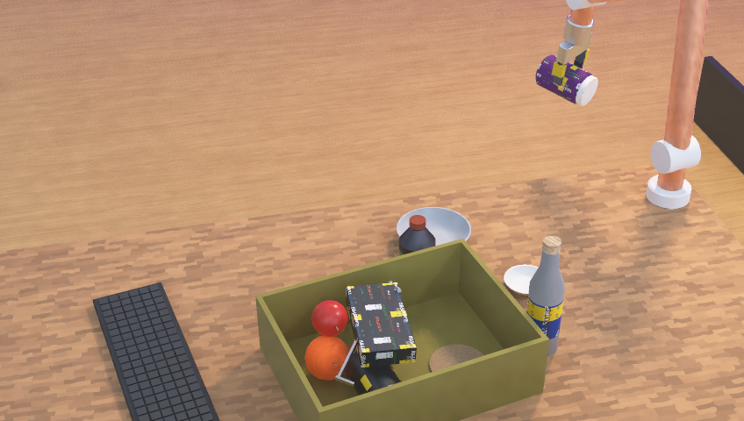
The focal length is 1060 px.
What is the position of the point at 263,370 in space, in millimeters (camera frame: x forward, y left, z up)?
(1841, 187, -277)

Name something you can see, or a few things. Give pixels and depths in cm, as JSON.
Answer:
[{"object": "jar", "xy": [572, 82], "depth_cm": 249.1}, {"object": "hex key", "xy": [345, 365], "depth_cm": 171.0}]

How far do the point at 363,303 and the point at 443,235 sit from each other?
15.42 inches

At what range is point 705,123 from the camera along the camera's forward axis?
393.9 centimetres

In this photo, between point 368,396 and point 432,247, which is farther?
point 432,247

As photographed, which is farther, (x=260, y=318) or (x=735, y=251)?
(x=735, y=251)

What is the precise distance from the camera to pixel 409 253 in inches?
75.28

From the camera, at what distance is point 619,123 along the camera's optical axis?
4.025 metres

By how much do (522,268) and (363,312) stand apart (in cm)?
39.9

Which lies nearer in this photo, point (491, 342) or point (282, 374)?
point (282, 374)

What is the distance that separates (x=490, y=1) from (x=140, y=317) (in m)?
3.366

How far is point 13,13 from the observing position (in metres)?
4.861

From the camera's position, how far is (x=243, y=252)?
83.34 inches

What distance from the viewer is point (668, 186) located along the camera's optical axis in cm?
221.6

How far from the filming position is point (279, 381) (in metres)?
1.805

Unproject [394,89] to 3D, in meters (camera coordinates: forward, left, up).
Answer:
(4.255, -0.089, 0.486)

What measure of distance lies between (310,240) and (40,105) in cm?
237.9

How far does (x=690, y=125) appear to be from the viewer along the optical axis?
7.036 ft
